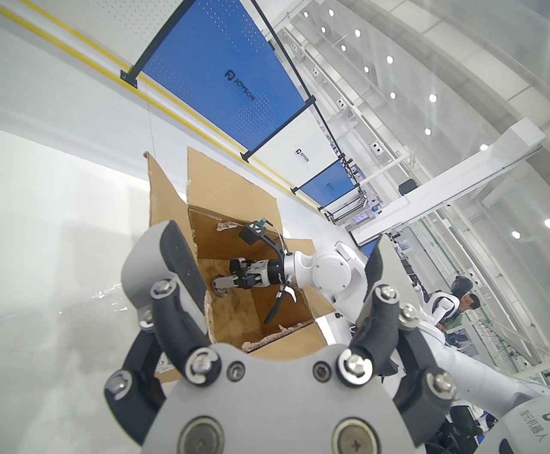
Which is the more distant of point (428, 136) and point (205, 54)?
Point (428, 136).
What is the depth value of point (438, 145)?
5.39 m.
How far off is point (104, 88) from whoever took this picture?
1.37 m.
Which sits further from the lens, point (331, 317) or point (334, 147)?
Point (334, 147).
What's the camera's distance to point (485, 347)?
4.68 m.
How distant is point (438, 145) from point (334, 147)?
4.20 m.
